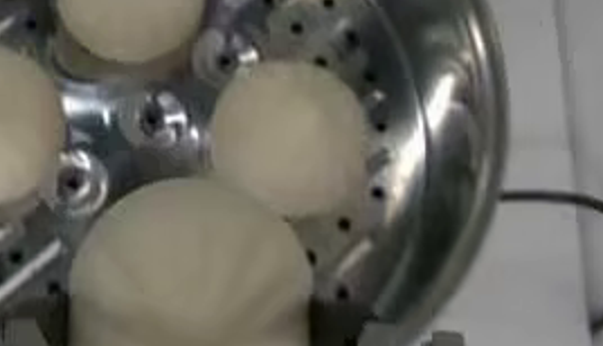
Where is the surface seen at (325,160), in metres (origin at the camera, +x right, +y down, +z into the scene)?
(0.009, -0.006, 0.337)

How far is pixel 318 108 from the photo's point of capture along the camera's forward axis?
1.098ft

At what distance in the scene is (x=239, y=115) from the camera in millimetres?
343

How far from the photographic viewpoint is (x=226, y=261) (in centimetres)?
22.4

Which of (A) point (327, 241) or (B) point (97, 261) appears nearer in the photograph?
(B) point (97, 261)

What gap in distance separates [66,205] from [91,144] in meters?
0.03

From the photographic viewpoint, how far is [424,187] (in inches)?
14.59

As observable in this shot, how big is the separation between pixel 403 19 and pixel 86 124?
0.17 meters

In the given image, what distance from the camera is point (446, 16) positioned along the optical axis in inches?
13.76

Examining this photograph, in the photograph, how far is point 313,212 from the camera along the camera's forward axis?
13.95 inches

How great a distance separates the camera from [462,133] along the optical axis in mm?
344

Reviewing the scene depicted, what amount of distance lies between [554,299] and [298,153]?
288mm

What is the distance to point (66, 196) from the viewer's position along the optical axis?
34.5 centimetres

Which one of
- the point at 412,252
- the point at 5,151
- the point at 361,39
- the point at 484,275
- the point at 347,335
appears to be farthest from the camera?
the point at 484,275

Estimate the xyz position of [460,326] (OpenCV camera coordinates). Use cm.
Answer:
(10.1, 10.2, 52.6)

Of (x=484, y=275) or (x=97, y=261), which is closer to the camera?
(x=97, y=261)

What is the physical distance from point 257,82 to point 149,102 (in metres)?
0.06

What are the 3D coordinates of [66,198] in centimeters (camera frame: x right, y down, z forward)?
(-11.4, 1.3, 34.5)

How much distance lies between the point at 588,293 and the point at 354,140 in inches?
11.24

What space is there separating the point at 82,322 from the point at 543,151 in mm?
439

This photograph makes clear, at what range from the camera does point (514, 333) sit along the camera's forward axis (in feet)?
1.75

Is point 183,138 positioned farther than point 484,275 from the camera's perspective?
No

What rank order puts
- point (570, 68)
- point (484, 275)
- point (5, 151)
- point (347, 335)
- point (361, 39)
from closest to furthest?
point (347, 335)
point (5, 151)
point (361, 39)
point (484, 275)
point (570, 68)
